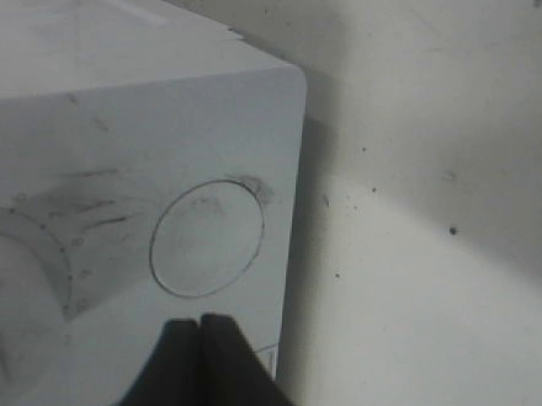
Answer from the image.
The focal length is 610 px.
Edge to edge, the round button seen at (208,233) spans 0.04 meters.
